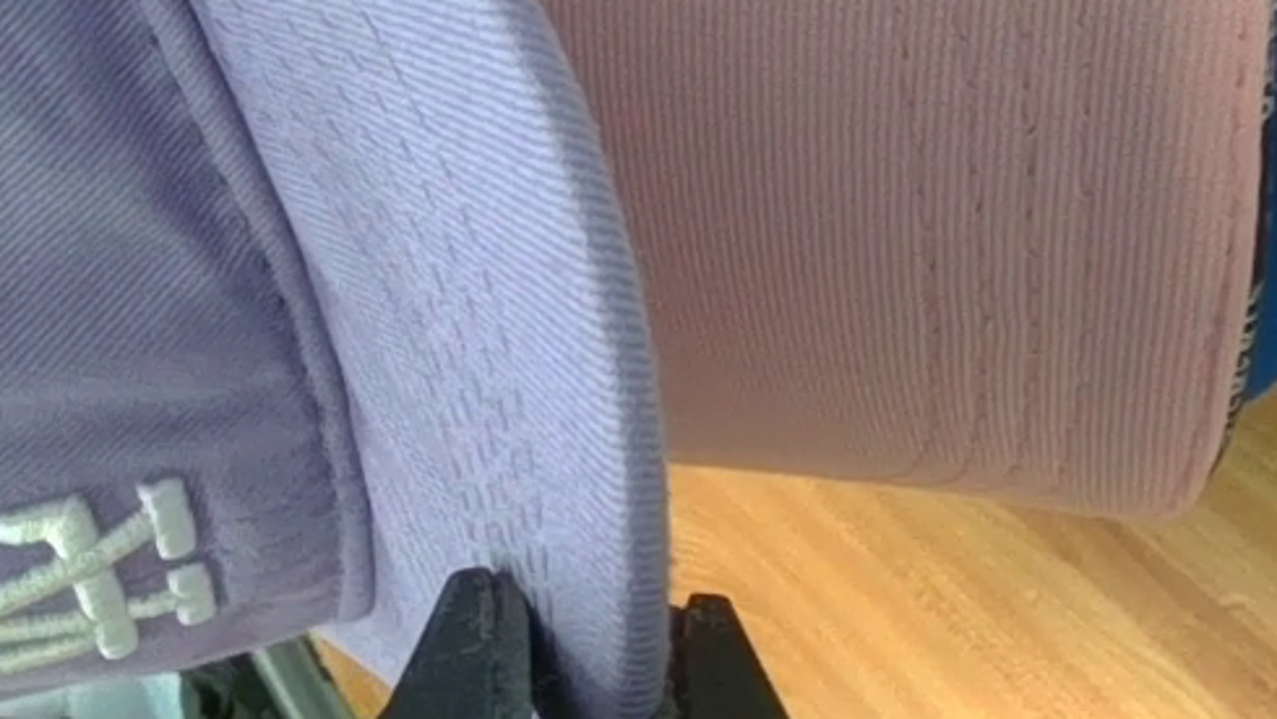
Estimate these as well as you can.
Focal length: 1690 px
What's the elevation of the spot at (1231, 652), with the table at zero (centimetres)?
Its height is 0.0 centimeters.
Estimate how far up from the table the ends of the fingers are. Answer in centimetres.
I'd estimate 13.4 centimeters.
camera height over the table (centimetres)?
The camera is at 20.7 centimeters.
